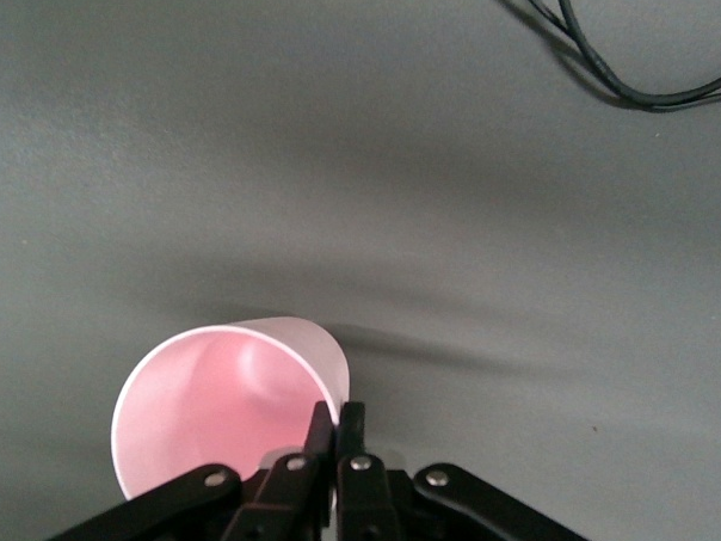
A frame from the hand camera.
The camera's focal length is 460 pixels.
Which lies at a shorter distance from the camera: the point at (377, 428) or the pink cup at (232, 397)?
The pink cup at (232, 397).
